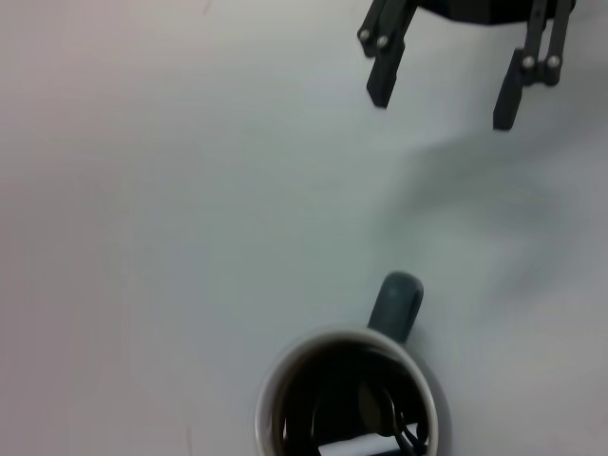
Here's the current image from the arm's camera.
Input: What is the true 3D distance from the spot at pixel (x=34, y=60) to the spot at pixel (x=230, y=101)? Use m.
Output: 0.17 m
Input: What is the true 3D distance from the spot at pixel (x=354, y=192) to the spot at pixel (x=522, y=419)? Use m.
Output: 0.16 m
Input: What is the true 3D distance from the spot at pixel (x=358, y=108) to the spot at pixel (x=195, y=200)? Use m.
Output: 0.13 m
